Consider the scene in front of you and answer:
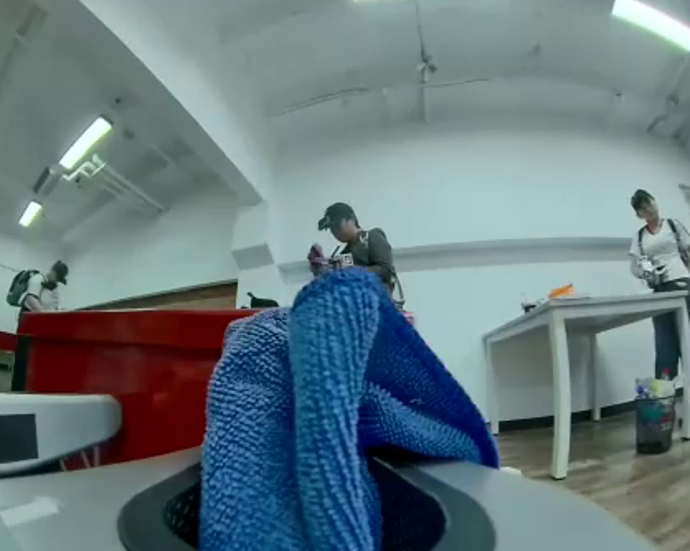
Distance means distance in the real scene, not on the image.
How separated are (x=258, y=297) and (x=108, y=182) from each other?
2.79 meters

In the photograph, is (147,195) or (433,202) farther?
(147,195)

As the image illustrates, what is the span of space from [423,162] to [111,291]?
182.48 inches

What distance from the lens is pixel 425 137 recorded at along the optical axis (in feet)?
8.00

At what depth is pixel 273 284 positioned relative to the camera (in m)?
2.23

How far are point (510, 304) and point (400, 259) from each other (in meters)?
0.97

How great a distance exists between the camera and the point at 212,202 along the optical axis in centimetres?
293.6

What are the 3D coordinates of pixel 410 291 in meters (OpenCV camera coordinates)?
(0.539, 0.122, 2.057)

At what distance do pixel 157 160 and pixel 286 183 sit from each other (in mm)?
1879

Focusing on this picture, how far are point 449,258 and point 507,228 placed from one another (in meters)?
0.54

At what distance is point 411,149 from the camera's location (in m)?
2.42

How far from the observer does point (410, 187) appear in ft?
7.43

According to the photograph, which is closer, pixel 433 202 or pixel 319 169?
pixel 433 202

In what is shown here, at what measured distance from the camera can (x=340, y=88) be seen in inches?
93.49

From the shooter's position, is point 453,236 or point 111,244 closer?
point 453,236

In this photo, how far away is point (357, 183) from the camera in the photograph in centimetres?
241.4

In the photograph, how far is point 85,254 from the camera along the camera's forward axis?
12.032ft

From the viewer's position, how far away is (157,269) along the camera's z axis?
280.1 centimetres

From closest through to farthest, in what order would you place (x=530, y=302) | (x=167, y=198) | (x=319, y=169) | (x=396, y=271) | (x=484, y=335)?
1. (x=530, y=302)
2. (x=484, y=335)
3. (x=396, y=271)
4. (x=319, y=169)
5. (x=167, y=198)

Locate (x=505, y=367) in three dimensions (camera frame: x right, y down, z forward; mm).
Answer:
(1231, 642, 1663)

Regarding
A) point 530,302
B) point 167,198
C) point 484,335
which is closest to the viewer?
point 530,302

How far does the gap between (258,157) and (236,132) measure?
36.1 cm

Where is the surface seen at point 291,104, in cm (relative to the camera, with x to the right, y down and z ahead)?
(-52.7, -187.5, 248.2)
